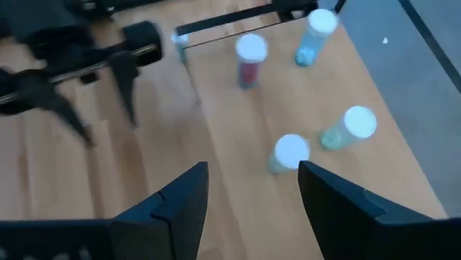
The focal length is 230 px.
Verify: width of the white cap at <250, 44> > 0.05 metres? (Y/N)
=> N
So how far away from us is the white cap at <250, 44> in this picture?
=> roughly 7.9 inches
